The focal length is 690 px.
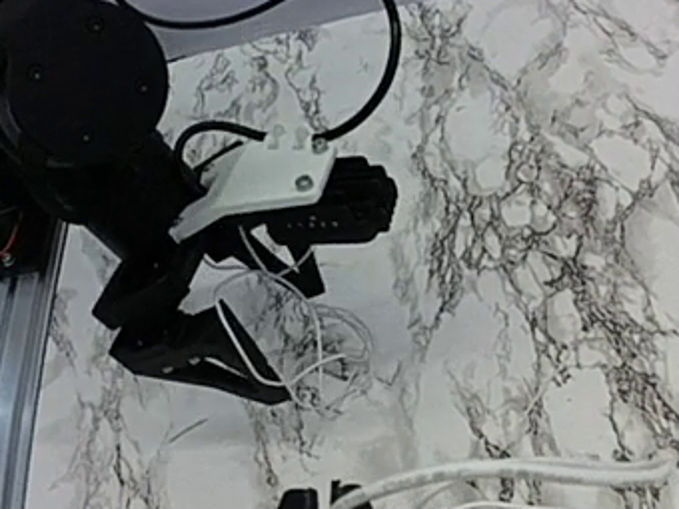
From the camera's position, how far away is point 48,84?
0.209 meters

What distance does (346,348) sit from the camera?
0.448 metres

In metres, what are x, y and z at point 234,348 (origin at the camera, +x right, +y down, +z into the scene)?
(-0.047, 0.043, 0.309)

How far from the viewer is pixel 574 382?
400 millimetres

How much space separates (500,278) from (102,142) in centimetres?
30.5

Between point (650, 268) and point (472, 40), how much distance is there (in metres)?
0.286

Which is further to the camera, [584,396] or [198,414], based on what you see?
[198,414]

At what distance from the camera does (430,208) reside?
0.503m

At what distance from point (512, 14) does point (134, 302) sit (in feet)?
1.575

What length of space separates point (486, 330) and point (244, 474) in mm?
176

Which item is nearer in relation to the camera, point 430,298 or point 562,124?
point 430,298

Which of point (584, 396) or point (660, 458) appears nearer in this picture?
point (660, 458)

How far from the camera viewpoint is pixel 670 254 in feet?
1.423

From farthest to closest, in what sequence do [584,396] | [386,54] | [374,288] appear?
[386,54]
[374,288]
[584,396]

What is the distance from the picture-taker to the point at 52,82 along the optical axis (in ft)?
0.687

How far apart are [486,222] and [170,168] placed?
0.842 feet

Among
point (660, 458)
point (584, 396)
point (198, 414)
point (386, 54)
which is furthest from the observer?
point (386, 54)

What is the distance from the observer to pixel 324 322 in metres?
0.463

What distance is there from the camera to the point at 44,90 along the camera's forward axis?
0.684 ft

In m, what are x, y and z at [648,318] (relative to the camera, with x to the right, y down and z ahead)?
(0.196, 0.045, 0.411)

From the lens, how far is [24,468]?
0.438 meters

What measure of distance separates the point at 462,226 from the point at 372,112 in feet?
0.471

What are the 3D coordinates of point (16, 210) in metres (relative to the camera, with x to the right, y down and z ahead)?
(-0.290, -0.034, 0.574)
